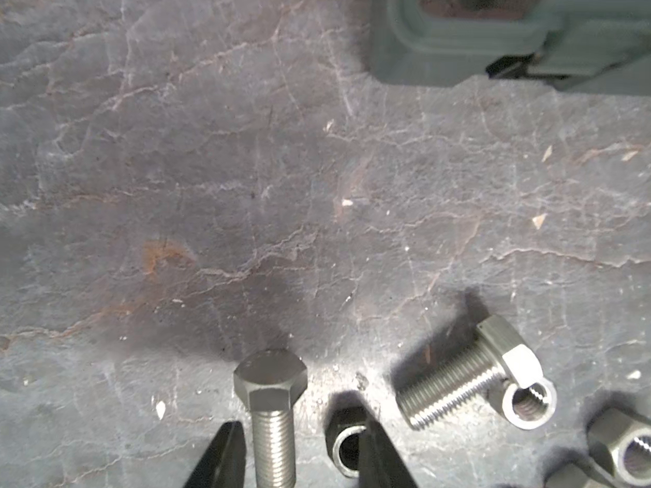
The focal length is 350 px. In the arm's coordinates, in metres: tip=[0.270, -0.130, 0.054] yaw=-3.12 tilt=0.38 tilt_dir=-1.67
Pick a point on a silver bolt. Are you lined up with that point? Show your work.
Silver bolt: pixel (268, 389)
Spot straight below the gripper: (292, 410)
Gap right in the picture ~ -0.008 m
Gap up in the picture ~ 0.005 m
Picture right, in the arm's axes = (cos(yaw), sin(yaw)) = (cos(-3.12), sin(-3.12)) = (-1.000, -0.022)
Picture up, in the arm's axes = (-sin(yaw), cos(yaw)) = (0.022, -1.000)
Move = gap right * picture right + gap up * picture up = -0.008 * (-1.000, -0.022) + 0.005 * (0.022, -1.000) = (0.008, -0.005) m
Target = tip + move = (0.270, -0.130) + (0.008, -0.005) = (0.278, -0.135) m
Length of the move = sqrt(0.008**2 + (-0.005)**2) = 0.009 m
Lined up (within 0.02 m)? 0.009 < 0.02, so yes
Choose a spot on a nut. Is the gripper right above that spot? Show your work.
Nut: pixel (631, 446)
Spot straight below the gripper: (292, 410)
Gap right in the picture ~ 0.140 m
Gap up in the picture ~ -0.032 m
Picture right, in the arm's axes = (cos(yaw), sin(yaw)) = (cos(-3.12), sin(-3.12)) = (-1.000, -0.022)
Picture up, in the arm's axes = (-sin(yaw), cos(yaw)) = (0.022, -1.000)
Move = gap right * picture right + gap up * picture up = 0.140 * (-1.000, -0.022) + (-0.032) * (0.022, -1.000) = (-0.141, 0.029) m
Target = tip + move = (0.270, -0.130) + (-0.141, 0.029) = (0.129, -0.101) m
Length of the move = sqrt((-0.141)**2 + 0.029**2) = 0.144 m
Lined up (within 0.02 m)? 0.144 >= 0.02, so no
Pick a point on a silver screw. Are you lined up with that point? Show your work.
Silver screw: pixel (500, 356)
Spot straight below the gripper: (292, 410)
Gap right in the picture ~ 0.072 m
Gap up in the picture ~ 0.012 m
Picture right, in the arm's axes = (cos(yaw), sin(yaw)) = (cos(-3.12), sin(-3.12)) = (-1.000, -0.022)
Picture up, in the arm's axes = (-sin(yaw), cos(yaw)) = (0.022, -1.000)
Move = gap right * picture right + gap up * picture up = 0.072 * (-1.000, -0.022) + 0.012 * (0.022, -1.000) = (-0.072, -0.014) m
Target = tip + move = (0.270, -0.130) + (-0.072, -0.014) = (0.198, -0.144) m
Length of the move = sqrt((-0.072)**2 + (-0.014)**2) = 0.073 m
Lined up (within 0.02 m)? 0.073 >= 0.02, so no
